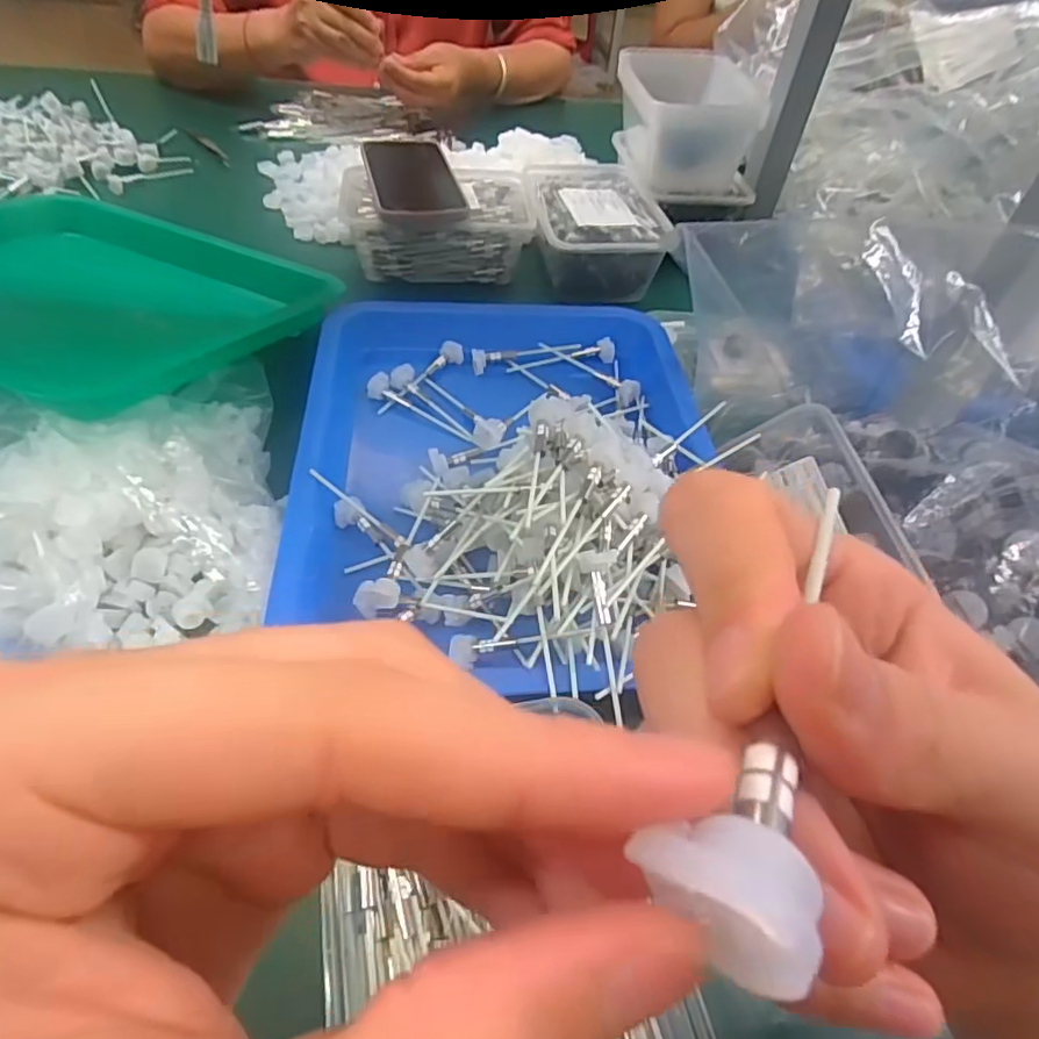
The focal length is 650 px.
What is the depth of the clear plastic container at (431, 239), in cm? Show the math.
Edges: (341, 217), (534, 222)
Actual span ~ 18.1 cm
Apparent span = sqrt((534 - 341)**2 + (222 - 217)**2) = 193 px
Distance = focal length * actual span / apparent span = 650 * 18.1 / 193 = 61.0 cm
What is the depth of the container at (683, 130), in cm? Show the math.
Edges: (622, 115), (766, 115)
Actual span ~ 14.4 cm
Apparent span = 766 - 622 = 144 px
Distance = focal length * actual span / apparent span = 650 * 14.4 / 144 = 65.0 cm
